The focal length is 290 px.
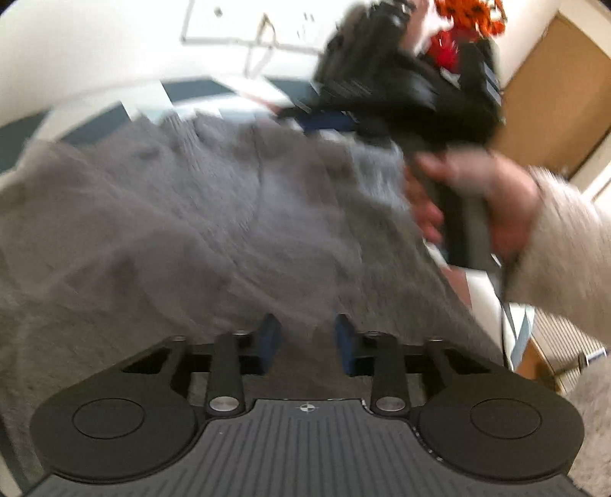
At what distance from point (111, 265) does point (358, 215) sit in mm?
218

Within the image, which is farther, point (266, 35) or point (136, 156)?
point (266, 35)

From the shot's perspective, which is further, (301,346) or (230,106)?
(230,106)

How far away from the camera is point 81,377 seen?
110 mm

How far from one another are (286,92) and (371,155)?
201 millimetres

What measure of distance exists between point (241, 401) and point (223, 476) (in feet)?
0.080

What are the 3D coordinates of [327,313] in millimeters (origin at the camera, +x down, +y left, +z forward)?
(42, -15, 198)

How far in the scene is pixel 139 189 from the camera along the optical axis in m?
0.195

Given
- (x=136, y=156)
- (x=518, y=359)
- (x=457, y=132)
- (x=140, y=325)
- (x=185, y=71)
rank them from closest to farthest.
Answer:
(x=140, y=325), (x=457, y=132), (x=136, y=156), (x=518, y=359), (x=185, y=71)

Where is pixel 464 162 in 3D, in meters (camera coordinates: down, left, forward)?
(-0.061, -0.106, 0.164)

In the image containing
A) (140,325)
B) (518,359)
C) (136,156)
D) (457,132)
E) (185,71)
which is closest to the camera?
(140,325)

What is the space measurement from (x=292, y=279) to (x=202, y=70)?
36.3 centimetres

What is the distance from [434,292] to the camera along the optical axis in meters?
0.261

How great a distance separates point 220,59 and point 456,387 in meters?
0.475

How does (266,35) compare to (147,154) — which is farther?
(266,35)

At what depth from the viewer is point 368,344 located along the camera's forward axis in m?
0.099

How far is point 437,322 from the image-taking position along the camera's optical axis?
242 millimetres

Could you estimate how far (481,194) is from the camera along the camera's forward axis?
16.7 cm

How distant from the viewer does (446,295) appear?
26.7 cm

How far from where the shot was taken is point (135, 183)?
0.196 meters

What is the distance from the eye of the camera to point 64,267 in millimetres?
131

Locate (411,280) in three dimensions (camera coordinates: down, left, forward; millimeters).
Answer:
(26, -99, 256)

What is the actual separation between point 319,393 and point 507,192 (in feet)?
0.601
